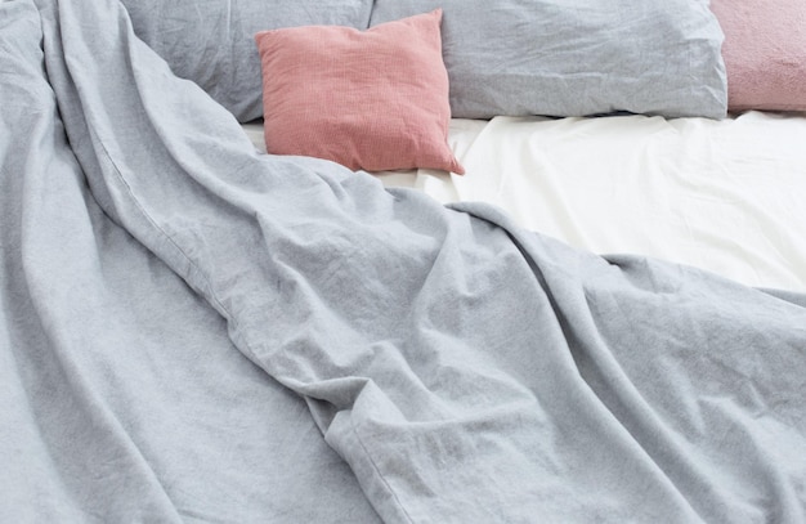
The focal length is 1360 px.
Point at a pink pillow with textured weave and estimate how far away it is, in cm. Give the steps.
Position in the image: (358, 94)
Edge pixels: (263, 81), (448, 107)
Span in pixels = √((448 - 263)² + (107 - 81)²) = 187 px
Actual span ≈ 37.0 cm
Distance = focal length × actual span / span in pixels = 1360 × 37.0 / 187 = 269.1 cm
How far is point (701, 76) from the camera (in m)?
2.829
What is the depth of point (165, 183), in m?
2.424
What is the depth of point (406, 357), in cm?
208.2
